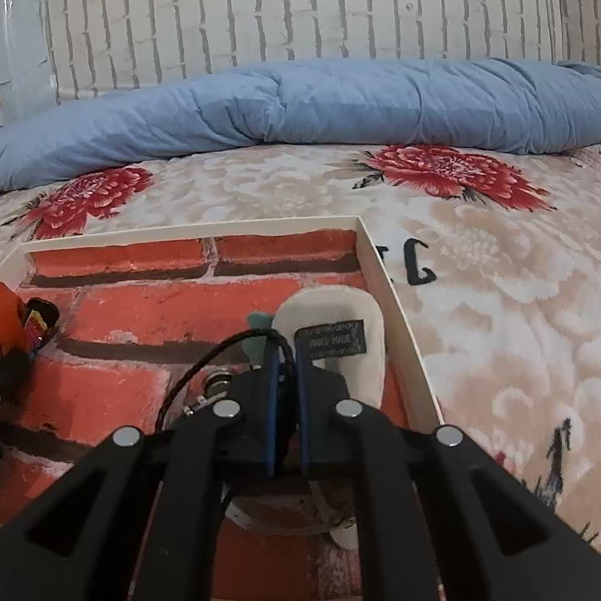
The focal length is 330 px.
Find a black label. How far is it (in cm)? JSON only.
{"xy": [331, 330], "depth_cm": 14.4}
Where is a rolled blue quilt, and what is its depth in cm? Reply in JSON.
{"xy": [311, 108], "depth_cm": 50.8}
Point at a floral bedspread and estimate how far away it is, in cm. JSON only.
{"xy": [521, 336], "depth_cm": 17.1}
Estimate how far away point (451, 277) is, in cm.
22.9
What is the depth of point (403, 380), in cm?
14.9
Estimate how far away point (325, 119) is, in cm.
51.2
